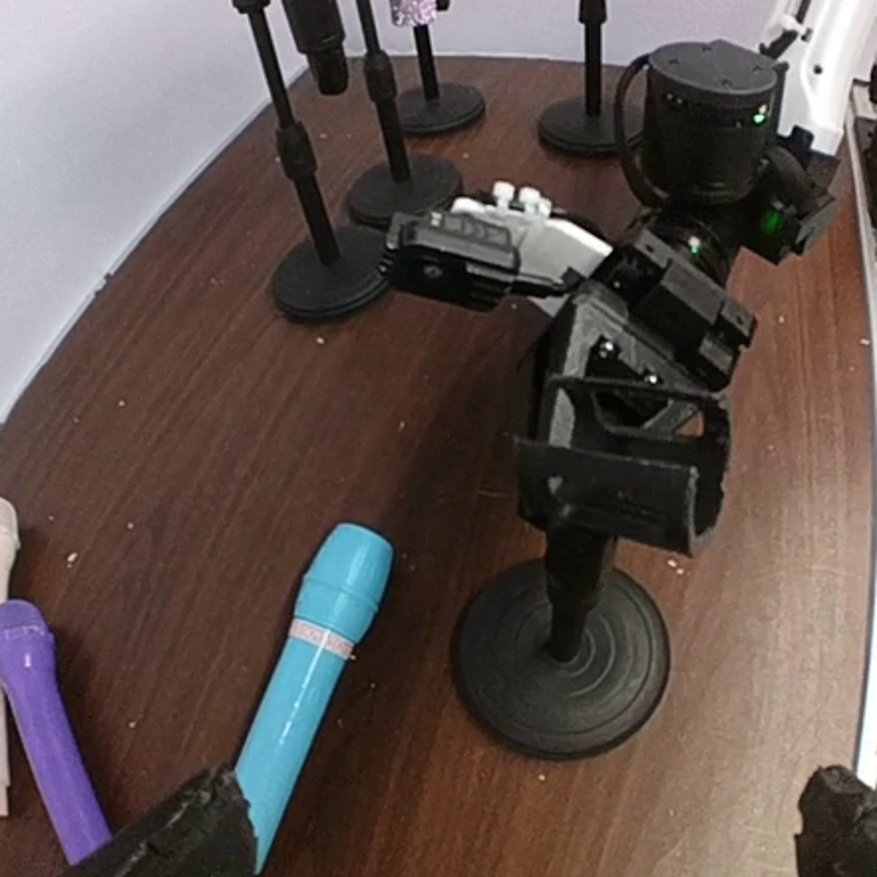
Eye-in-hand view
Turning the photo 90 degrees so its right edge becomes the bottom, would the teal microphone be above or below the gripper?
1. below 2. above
2. above
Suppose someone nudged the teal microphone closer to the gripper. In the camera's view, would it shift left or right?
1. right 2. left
1. right
